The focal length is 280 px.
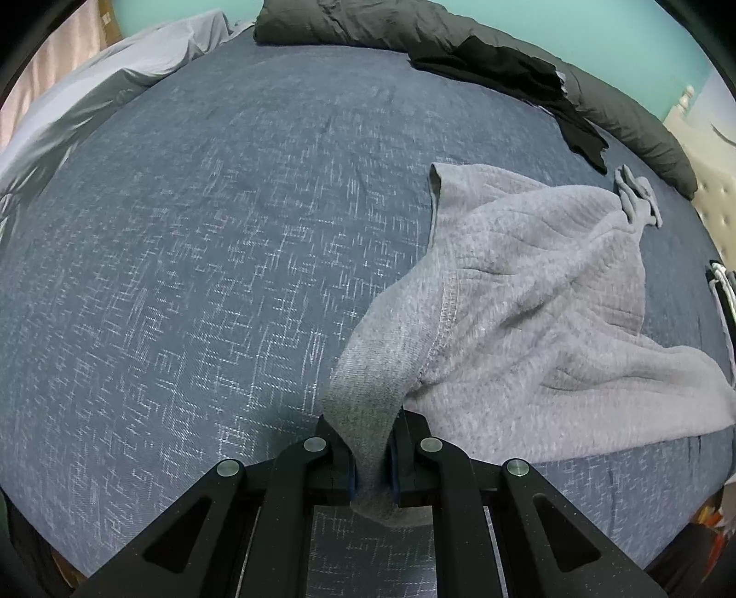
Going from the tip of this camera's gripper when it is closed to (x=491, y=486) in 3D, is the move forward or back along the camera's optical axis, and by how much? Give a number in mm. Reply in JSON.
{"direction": "back", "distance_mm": 66}

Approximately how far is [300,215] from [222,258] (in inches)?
2.66

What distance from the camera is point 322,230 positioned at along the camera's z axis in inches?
7.99

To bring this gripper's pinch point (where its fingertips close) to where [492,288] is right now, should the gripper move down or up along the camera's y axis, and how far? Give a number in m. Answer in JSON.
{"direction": "up", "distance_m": 0.049}

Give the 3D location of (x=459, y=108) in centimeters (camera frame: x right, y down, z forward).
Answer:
(14.9, -33.6, 36.2)

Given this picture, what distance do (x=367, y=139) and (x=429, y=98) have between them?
0.212 meters

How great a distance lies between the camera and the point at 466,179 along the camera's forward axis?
228 millimetres

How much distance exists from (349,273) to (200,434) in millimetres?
140

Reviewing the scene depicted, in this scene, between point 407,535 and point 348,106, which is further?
point 348,106

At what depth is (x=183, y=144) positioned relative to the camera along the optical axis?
9.38 inches

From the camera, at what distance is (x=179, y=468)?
0.115 metres

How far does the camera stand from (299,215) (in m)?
0.206

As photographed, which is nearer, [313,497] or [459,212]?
[313,497]

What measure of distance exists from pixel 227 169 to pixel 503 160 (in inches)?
12.83

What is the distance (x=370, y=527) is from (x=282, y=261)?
176mm

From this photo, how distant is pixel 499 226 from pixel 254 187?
0.201 meters

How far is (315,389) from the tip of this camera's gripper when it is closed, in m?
0.039

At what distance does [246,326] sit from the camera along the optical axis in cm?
16.2

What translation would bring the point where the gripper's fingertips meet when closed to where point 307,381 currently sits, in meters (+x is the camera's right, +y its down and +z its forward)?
(-0.035, 0.005, 0.024)

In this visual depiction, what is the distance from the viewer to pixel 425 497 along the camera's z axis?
0.213ft

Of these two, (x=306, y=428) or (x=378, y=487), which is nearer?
(x=378, y=487)

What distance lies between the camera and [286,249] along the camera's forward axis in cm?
19.1

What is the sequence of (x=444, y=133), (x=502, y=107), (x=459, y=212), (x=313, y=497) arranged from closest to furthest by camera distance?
1. (x=313, y=497)
2. (x=459, y=212)
3. (x=444, y=133)
4. (x=502, y=107)

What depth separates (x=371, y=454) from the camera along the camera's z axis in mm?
85

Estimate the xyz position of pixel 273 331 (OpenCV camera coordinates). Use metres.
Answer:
(-0.058, 0.012, 0.164)

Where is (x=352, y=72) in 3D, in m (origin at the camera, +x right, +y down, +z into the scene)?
(-0.033, -0.451, 0.389)

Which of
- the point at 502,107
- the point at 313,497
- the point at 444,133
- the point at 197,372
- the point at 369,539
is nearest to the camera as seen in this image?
the point at 313,497
